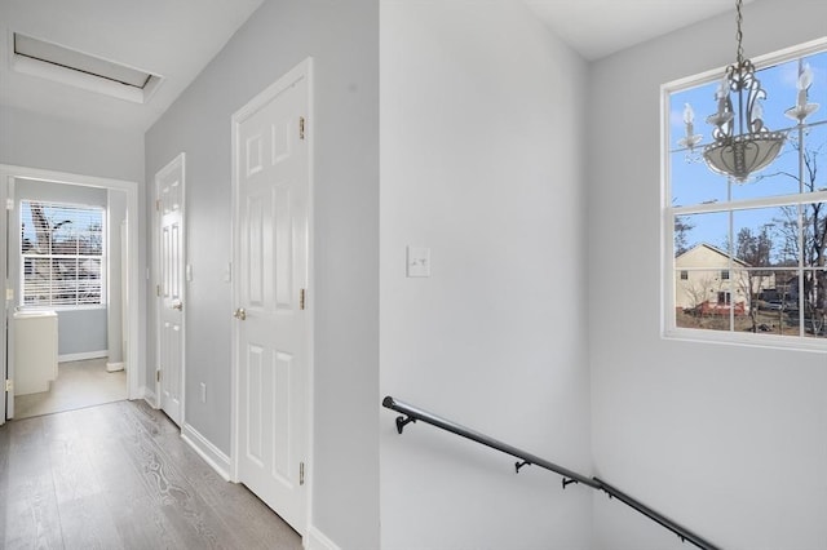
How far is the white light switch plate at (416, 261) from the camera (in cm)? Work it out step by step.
Edge pixels: (418, 247), (418, 277)
Real size ≈ 12.2 cm
Size in pixels = 277 - 247 = 30 px
Focal length ≈ 410 px
Distance = focal length · real size / size in pixels = 410 · 12.2 / 30 = 166.7 cm
